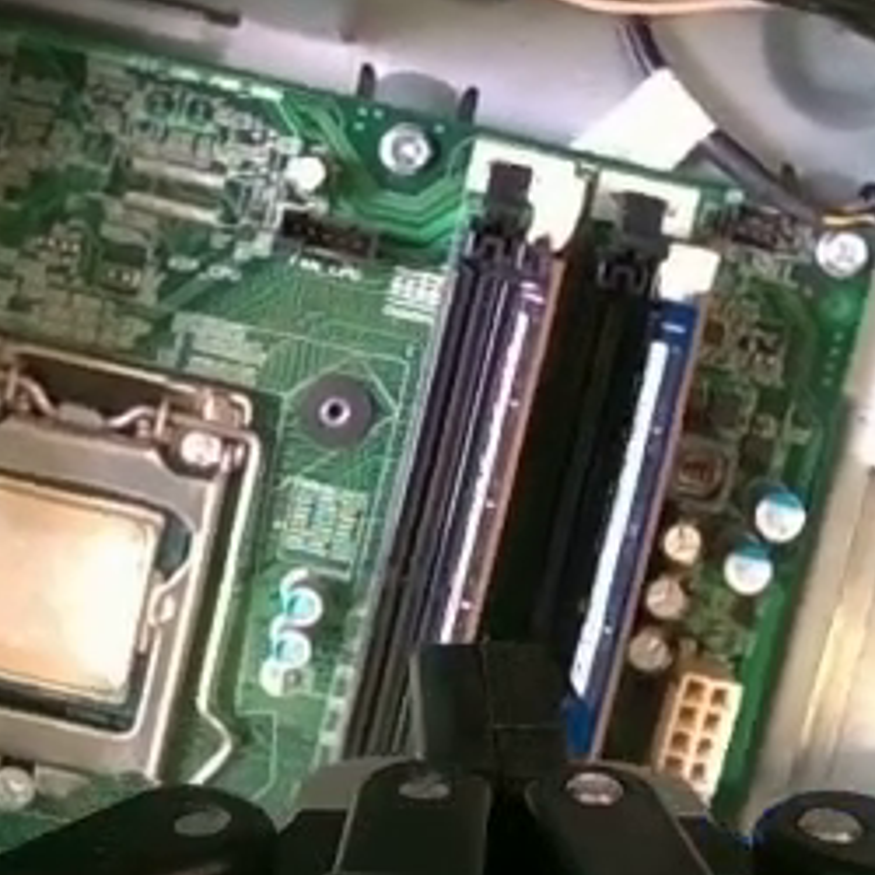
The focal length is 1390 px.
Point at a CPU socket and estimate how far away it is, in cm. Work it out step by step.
Location: (96, 481)
Endpoints: (51, 763), (117, 366)
Span in the image = sqrt((117 - 51)^2 + (763 - 366)^2) = 402 px
Real span: about 6.6 cm
Distance from the camera = focal length * real span / span in the image = 1390 * 6.6 / 402 = 22.8 cm
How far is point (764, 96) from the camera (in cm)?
23.2
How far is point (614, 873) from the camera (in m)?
0.105
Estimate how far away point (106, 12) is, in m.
0.222
